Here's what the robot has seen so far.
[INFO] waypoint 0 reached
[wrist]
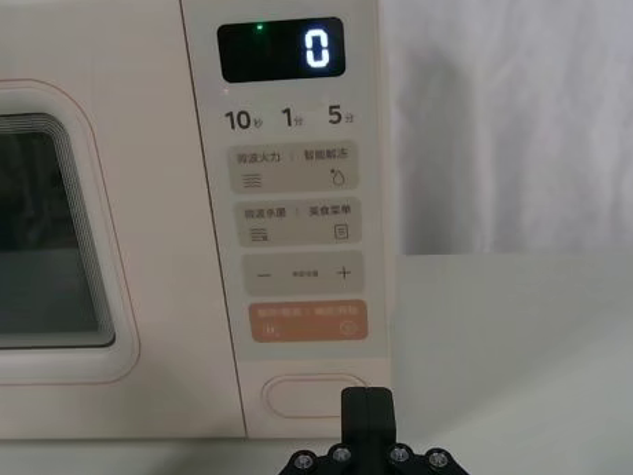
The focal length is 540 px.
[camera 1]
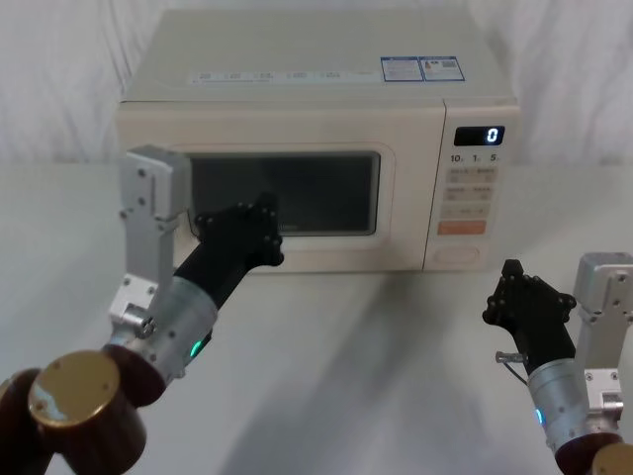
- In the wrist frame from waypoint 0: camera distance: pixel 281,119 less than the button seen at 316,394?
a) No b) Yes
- b
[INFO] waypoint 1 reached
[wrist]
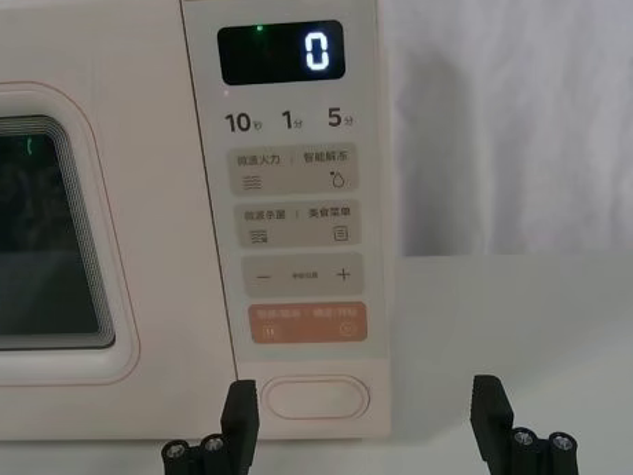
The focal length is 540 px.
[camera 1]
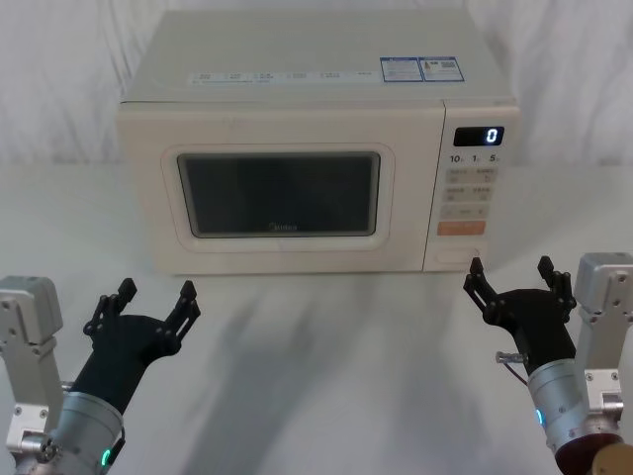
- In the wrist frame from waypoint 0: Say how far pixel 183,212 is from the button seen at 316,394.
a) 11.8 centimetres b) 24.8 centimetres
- a
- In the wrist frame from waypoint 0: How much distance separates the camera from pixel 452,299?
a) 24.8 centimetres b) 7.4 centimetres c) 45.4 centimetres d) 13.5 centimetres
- c
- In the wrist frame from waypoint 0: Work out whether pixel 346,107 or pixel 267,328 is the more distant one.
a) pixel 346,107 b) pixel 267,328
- b
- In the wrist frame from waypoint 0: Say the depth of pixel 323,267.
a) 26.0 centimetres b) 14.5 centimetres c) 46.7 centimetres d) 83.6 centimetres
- a
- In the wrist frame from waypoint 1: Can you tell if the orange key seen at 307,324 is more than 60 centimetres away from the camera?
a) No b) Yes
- a
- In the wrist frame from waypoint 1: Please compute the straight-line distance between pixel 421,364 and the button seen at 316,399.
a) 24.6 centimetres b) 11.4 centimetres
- b
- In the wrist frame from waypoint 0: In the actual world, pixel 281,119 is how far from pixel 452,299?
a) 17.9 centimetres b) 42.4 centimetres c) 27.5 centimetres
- c
